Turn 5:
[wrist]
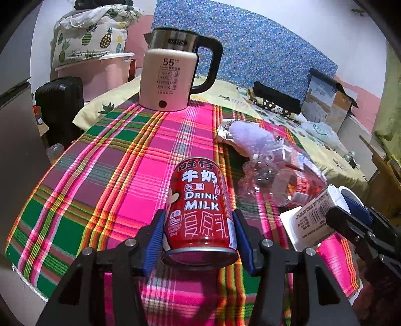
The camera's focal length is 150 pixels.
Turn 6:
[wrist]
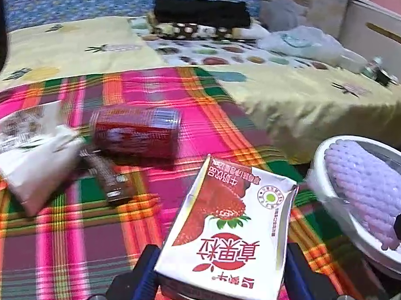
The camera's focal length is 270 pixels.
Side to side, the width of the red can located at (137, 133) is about 1.9 inches.
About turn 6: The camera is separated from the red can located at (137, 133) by 9.3 inches.
